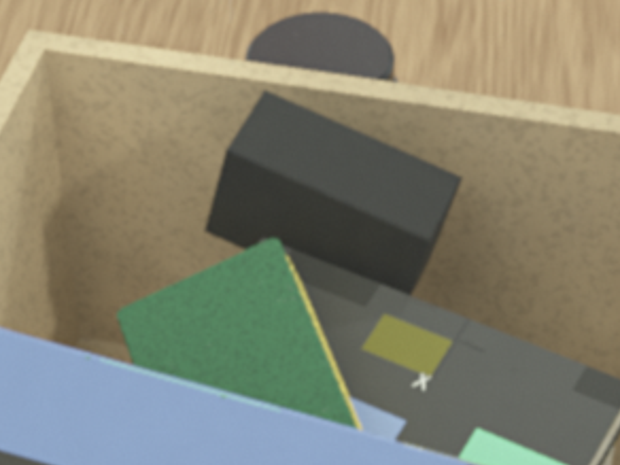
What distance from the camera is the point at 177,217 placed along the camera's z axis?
2.851ft

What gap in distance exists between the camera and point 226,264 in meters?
0.737

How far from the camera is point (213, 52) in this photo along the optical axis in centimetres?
109.6

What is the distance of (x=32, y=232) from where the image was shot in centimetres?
84.4

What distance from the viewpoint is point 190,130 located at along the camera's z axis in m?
0.833

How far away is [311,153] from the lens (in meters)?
0.765

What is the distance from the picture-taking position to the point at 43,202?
85.2 cm

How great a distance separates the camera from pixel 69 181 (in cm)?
87.0

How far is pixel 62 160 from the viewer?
86.2 cm
